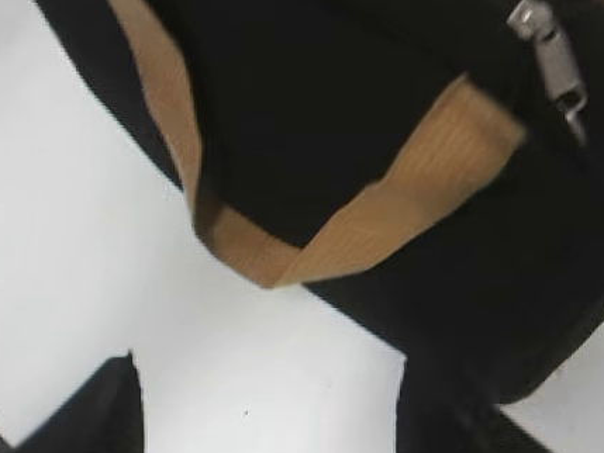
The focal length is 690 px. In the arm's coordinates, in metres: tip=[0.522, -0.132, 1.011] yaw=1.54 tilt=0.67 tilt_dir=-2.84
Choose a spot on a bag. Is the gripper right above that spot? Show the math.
Bag: pixel (387, 38)
Where the gripper would land: (383, 407)
Offset right in the picture ~ 0.020 m
Offset up in the picture ~ 0.099 m
Picture right, in the arm's axes = (cos(yaw), sin(yaw)) = (cos(1.54), sin(1.54)) = (0.031, 1.000)
Picture up, in the arm's axes = (-sin(yaw), cos(yaw)) = (-1.000, 0.031)
Move = offset right * picture right + offset up * picture up = 0.020 * (0.031, 1.000) + 0.099 * (-1.000, 0.031) = (-0.098, 0.023) m
Goal = tip + move = (0.522, -0.132) + (-0.098, 0.023) = (0.424, -0.109) m
Length of the move = sqrt((-0.098)**2 + 0.023**2) = 0.101 m
Lined up (within 0.02 m)? 0.101 >= 0.02, so no
